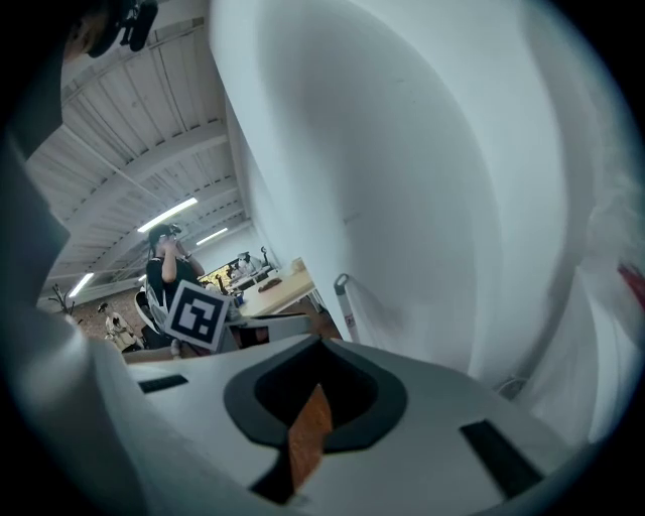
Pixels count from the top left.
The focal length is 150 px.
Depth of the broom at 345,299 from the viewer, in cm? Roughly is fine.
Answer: Somewhere near 31 cm.
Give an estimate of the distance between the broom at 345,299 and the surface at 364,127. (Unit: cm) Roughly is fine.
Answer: Around 29 cm.
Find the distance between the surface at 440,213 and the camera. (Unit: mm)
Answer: Roughly 109 mm from the viewpoint.
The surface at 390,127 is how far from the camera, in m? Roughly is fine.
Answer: Approximately 0.10 m.
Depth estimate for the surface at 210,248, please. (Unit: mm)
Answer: The camera is 4972 mm from the surface at 210,248.
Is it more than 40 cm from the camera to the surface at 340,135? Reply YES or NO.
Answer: NO
